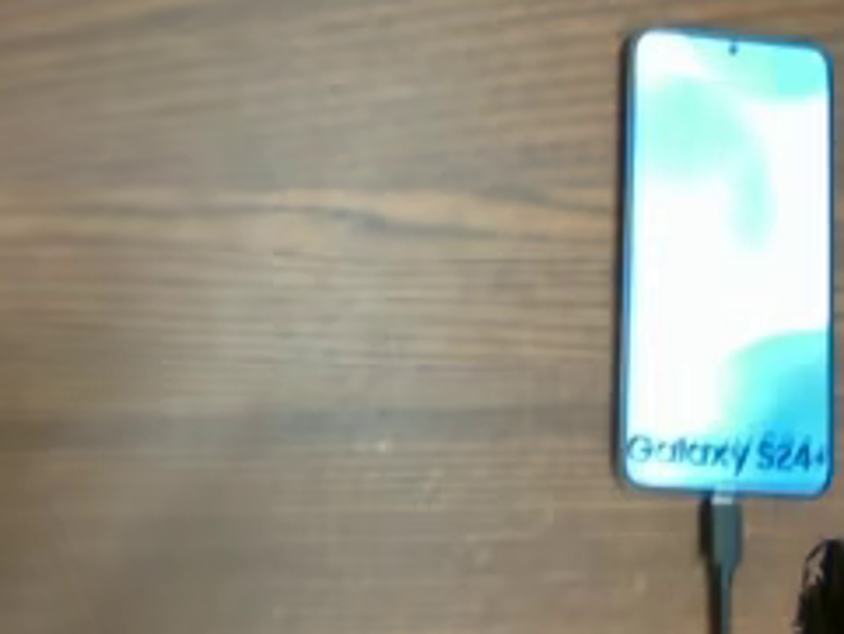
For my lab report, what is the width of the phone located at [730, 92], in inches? ~2.9 in
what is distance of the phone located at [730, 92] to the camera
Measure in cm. ~39.9 cm
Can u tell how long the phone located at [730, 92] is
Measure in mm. ~159 mm
